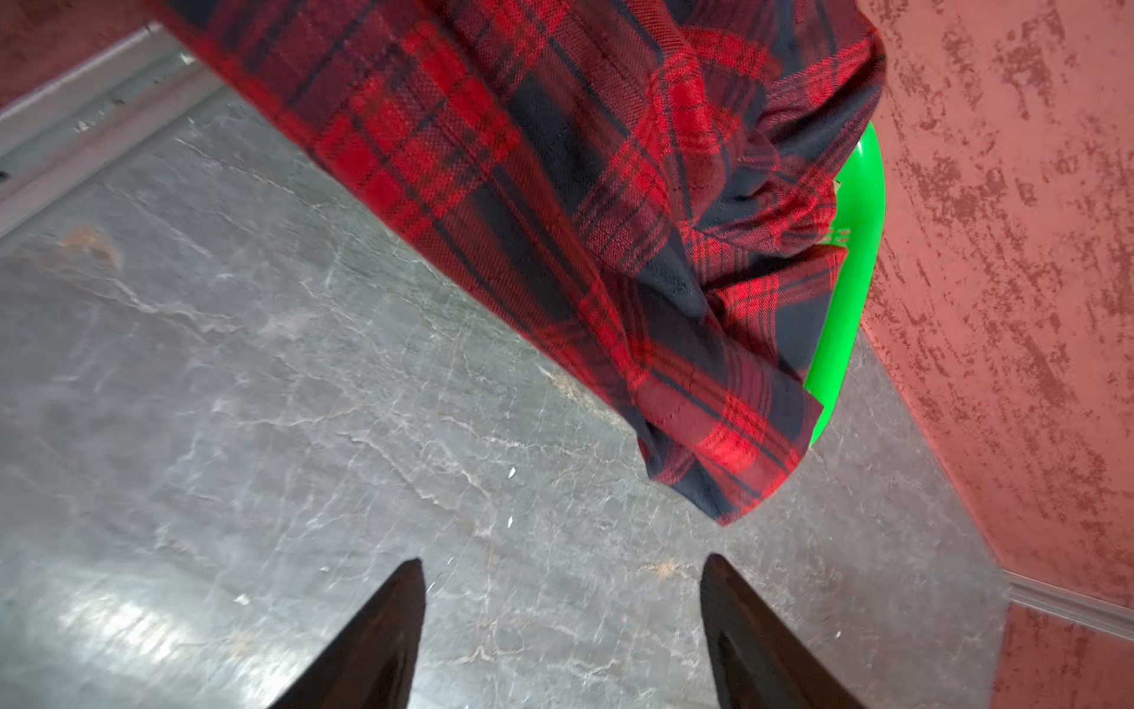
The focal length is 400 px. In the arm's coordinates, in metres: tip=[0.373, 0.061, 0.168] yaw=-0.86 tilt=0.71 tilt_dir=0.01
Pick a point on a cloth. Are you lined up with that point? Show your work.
Cloth: pixel (600, 153)
Going straight down, the gripper lands at: (424, 459)
Offset right in the picture ≈ 0.036 m
Offset up in the picture ≈ 0.120 m
Picture right, in the arm's axes = (cos(yaw), sin(yaw)) = (cos(-0.86), sin(-0.86)) = (0.652, -0.758)
Picture up, in the arm's axes = (-sin(yaw), cos(yaw)) = (0.758, 0.652)
Move = offset right × picture right + offset up × picture up = 0.036 × (0.652, -0.758) + 0.120 × (0.758, 0.652) = (0.114, 0.051) m
Target = tip + move = (0.373, 0.061) + (0.114, 0.051) = (0.487, 0.112) m
Length of the move = √(0.114² + 0.051²) = 0.125 m
Lined up (within 0.02 m)? 0.125 ≥ 0.02, so no
